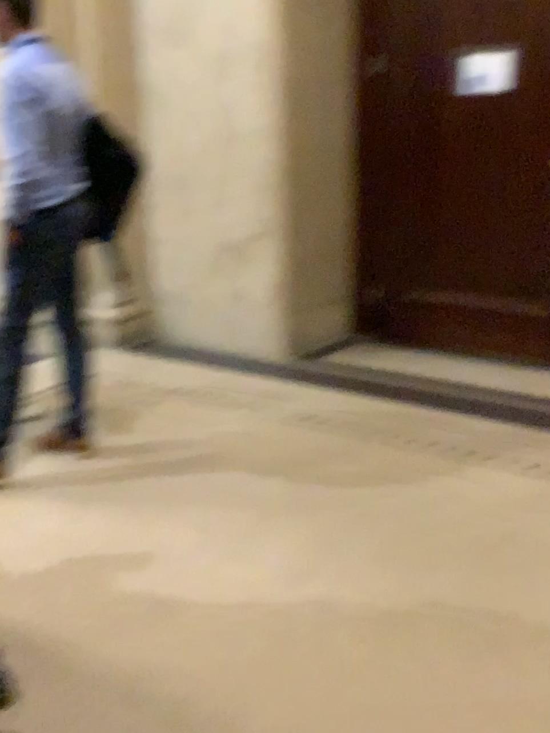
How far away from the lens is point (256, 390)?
14.1 feet

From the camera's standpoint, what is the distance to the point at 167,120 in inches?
186

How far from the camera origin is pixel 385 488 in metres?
3.27

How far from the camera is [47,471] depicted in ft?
11.4

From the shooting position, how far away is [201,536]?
2.97 m

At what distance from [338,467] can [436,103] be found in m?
2.06

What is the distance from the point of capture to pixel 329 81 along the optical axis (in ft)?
15.0

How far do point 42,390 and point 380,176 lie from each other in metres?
2.22

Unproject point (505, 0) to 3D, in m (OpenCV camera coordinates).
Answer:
(1.07, -1.70, 4.20)

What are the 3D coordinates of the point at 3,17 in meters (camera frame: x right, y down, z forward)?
(-0.93, -1.19, 3.08)

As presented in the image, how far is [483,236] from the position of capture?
4.59 metres

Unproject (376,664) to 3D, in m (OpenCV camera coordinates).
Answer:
(0.25, 0.73, 2.33)

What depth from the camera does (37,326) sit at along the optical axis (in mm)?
3353

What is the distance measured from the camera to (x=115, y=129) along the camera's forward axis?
4858mm

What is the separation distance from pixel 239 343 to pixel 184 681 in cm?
276

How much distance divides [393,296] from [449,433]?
53.8 inches
